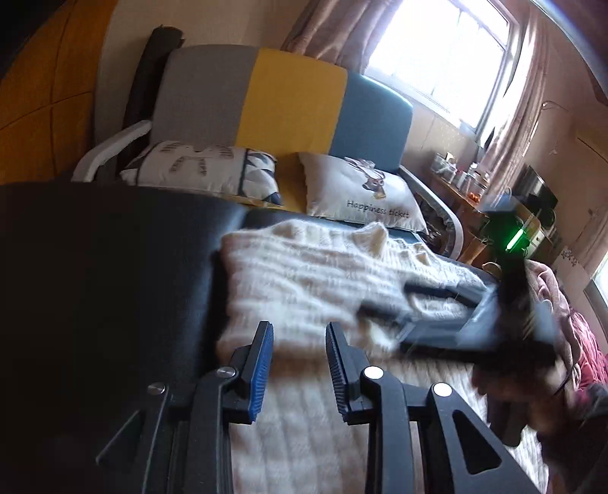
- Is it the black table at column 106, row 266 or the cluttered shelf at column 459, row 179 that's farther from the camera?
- The cluttered shelf is deeper.
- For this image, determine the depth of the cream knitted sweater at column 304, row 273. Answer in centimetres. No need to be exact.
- 22 cm from the camera.
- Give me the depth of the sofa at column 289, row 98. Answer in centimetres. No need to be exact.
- About 74 cm from the camera.
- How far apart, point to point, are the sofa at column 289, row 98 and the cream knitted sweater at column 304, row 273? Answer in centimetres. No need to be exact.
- It's about 84 cm.
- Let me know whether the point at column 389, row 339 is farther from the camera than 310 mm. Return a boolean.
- False
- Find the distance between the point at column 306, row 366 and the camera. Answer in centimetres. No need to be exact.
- Its depth is about 16 cm.
